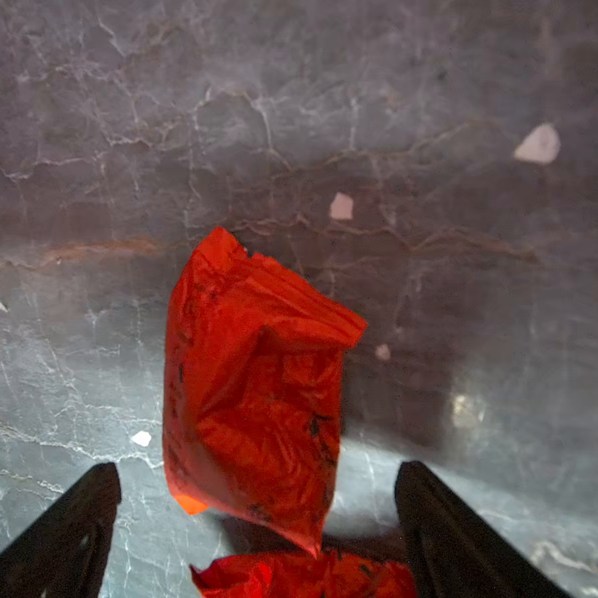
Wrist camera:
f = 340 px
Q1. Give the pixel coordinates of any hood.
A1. Hood not found.

